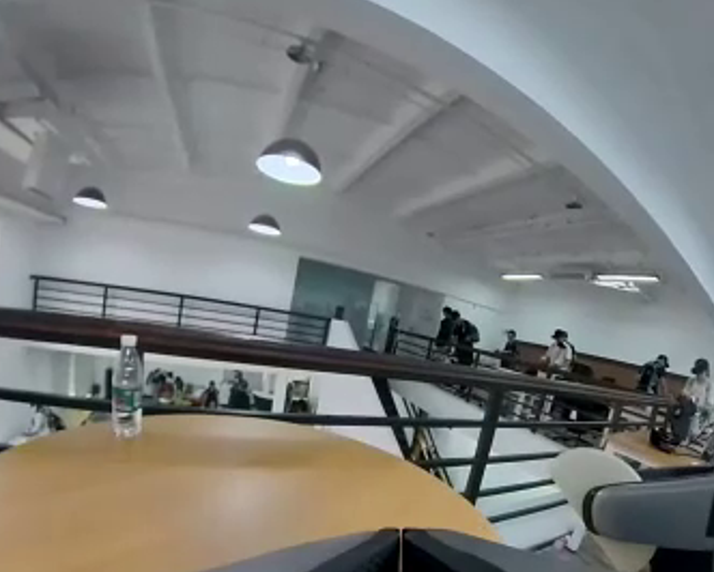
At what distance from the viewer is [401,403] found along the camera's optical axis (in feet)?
17.883

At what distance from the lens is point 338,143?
16.178ft

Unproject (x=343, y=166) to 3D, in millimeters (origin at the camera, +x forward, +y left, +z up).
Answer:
(5613, 253, 2029)

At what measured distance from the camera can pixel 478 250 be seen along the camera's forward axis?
6.822 metres

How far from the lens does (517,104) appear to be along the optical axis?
1.306 meters

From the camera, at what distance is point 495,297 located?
24.321 feet

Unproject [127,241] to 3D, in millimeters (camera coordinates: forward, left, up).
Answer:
(5348, 4001, 932)

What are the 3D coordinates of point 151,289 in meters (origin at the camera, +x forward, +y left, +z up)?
(5.491, 3.652, 0.080)

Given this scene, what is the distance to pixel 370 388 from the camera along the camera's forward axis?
459.1cm

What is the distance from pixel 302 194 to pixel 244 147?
1568mm

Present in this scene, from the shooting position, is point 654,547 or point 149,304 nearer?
point 654,547

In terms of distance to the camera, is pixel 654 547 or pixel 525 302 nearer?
pixel 654 547

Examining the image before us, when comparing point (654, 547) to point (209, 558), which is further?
point (209, 558)

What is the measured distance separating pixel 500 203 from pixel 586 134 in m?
3.927

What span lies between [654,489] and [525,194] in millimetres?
5289

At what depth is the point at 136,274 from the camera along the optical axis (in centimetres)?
538.9

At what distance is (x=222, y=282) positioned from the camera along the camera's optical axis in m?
6.015

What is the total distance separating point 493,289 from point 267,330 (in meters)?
5.194

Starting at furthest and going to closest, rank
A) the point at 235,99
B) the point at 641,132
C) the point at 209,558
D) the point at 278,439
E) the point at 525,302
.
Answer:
the point at 525,302 → the point at 235,99 → the point at 641,132 → the point at 278,439 → the point at 209,558

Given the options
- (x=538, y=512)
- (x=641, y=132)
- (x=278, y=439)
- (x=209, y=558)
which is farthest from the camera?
(x=641, y=132)

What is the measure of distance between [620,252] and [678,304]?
146.1 centimetres

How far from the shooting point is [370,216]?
6.876 m

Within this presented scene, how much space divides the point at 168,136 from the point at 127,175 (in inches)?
49.69
